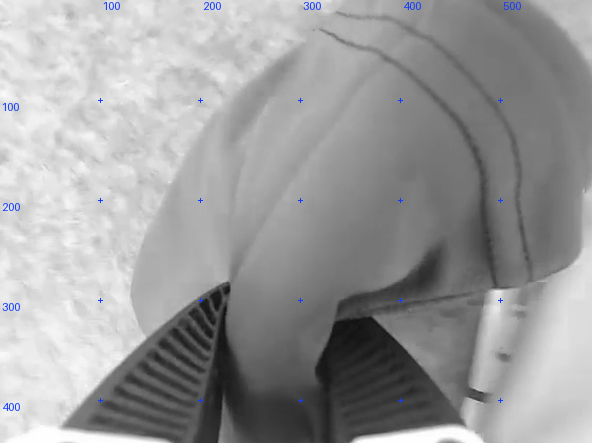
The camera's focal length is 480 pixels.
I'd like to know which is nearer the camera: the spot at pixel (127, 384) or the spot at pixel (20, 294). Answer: The spot at pixel (127, 384)
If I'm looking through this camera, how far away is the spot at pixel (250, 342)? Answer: 10.7cm
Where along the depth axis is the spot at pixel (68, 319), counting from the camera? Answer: 22.7cm
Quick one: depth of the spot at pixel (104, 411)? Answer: 8.1cm
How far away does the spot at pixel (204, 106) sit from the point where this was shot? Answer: 21.7cm
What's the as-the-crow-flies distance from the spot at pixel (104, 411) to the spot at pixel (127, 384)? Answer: 0.8cm
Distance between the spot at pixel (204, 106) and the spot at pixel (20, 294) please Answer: 12.4cm
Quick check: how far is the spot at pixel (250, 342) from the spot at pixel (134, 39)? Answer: 16.6cm
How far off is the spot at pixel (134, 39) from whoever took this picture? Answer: 21.5cm
